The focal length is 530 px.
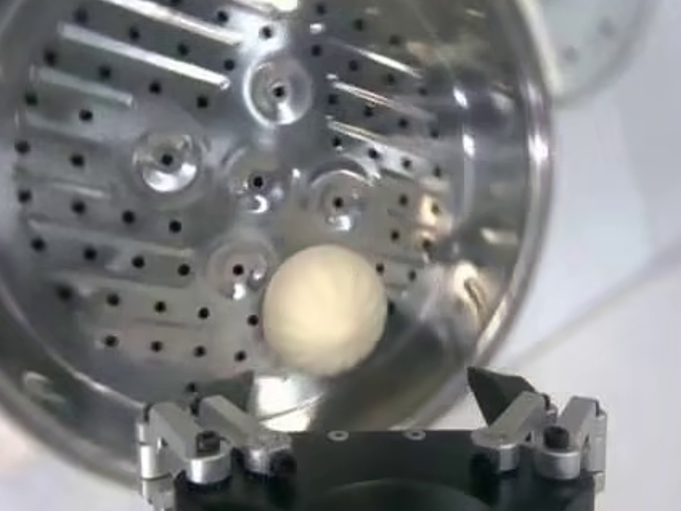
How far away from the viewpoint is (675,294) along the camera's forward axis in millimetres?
601

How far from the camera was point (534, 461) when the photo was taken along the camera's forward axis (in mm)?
155

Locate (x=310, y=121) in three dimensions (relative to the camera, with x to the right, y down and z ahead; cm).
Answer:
(-1.7, -7.8, 31.0)

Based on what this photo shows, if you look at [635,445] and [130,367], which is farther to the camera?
[635,445]

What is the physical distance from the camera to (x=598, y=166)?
59.2cm

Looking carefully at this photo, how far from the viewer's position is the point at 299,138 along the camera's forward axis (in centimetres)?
30.9

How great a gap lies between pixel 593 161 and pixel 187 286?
0.483 m

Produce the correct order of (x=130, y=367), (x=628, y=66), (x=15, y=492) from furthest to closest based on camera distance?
1. (x=628, y=66)
2. (x=15, y=492)
3. (x=130, y=367)

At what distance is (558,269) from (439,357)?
348mm

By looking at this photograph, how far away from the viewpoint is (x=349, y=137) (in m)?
0.321

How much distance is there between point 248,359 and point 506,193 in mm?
185

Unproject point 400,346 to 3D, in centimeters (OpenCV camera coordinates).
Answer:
(3.7, 5.7, 33.0)

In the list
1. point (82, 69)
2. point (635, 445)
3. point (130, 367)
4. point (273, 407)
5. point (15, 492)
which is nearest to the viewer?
point (82, 69)

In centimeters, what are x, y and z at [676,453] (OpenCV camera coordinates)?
(32.9, 19.4, 51.0)

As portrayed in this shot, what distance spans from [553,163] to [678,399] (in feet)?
1.205

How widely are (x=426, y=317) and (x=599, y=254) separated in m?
0.377

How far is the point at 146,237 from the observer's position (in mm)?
286

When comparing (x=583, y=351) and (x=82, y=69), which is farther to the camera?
(x=583, y=351)

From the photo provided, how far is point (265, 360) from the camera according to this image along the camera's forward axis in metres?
0.323

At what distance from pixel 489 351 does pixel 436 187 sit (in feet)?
0.370

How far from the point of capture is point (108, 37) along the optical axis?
0.263 meters

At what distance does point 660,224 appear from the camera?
0.646 meters
